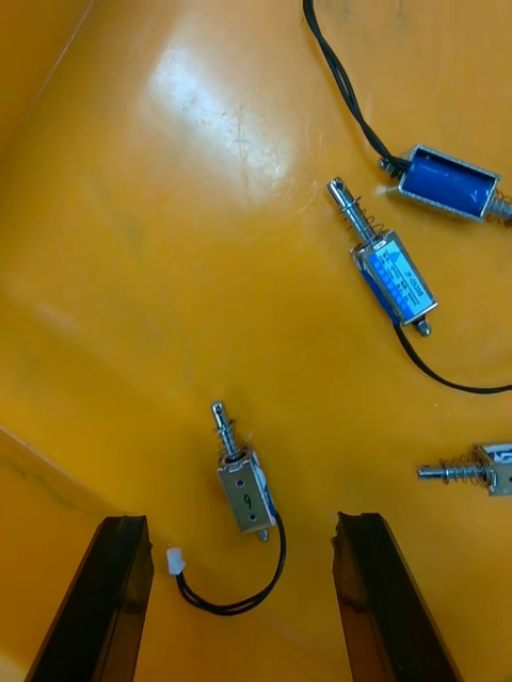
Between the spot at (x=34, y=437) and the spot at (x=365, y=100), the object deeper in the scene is the spot at (x=34, y=437).
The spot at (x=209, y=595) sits 18 centimeters from the camera.
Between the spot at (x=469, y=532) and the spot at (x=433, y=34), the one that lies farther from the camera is the spot at (x=469, y=532).
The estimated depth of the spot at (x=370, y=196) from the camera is 15 centimeters.
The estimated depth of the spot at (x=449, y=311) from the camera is 15 centimeters.
